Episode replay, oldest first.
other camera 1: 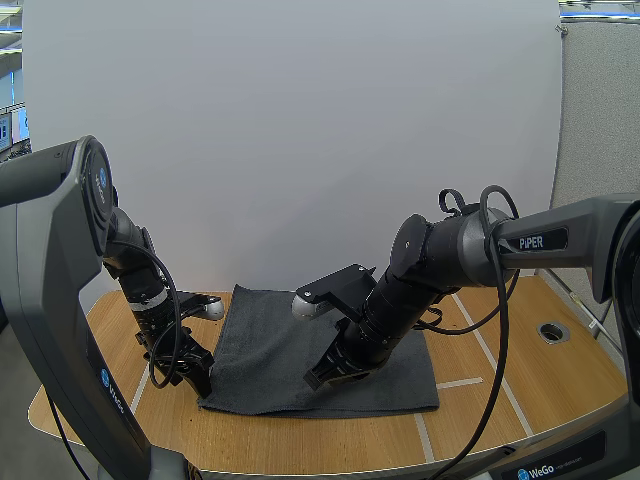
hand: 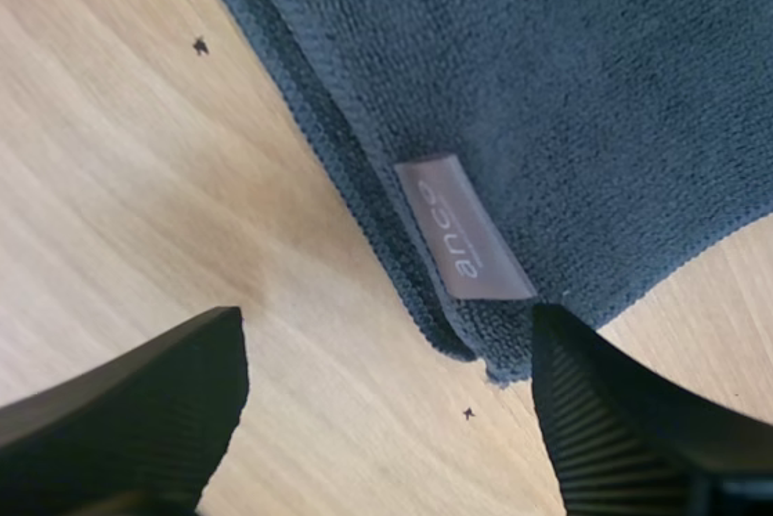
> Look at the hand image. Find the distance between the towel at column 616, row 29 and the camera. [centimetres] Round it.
13 cm
